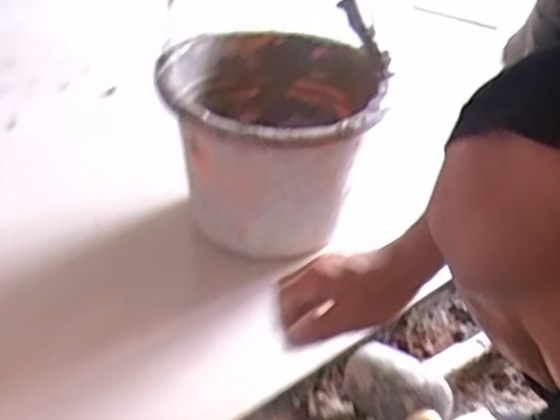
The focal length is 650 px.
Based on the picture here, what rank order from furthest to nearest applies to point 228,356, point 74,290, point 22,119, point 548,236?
point 22,119 → point 74,290 → point 228,356 → point 548,236

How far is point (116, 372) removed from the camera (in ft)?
2.001

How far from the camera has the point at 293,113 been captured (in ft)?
2.774

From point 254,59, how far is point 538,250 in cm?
60.4

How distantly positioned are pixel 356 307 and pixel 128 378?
0.233m

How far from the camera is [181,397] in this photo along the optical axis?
1.930 feet

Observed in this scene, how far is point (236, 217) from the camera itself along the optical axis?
70.4 cm

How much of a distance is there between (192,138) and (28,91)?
54.9 cm

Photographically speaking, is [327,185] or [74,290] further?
[74,290]

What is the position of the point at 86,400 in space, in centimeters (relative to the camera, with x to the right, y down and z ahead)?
(-17.0, 16.8, 58.0)

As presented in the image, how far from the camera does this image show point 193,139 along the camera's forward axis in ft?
2.161

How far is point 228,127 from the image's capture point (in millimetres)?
597

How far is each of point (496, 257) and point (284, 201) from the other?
397mm

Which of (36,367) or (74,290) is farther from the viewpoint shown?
(74,290)

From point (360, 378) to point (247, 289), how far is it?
17.5 centimetres

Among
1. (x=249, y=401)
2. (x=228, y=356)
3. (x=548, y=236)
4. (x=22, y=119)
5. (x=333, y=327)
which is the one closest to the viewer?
(x=548, y=236)

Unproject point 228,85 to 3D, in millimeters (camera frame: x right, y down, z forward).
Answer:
(-64, -155, 815)

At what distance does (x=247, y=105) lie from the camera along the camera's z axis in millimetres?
828

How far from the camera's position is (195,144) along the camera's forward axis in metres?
0.663

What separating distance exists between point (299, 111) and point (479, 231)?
0.576 m

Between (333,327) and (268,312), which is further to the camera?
(268,312)

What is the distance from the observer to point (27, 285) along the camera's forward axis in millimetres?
723

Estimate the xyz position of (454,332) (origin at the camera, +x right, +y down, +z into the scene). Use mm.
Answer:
(186, 130, 695)
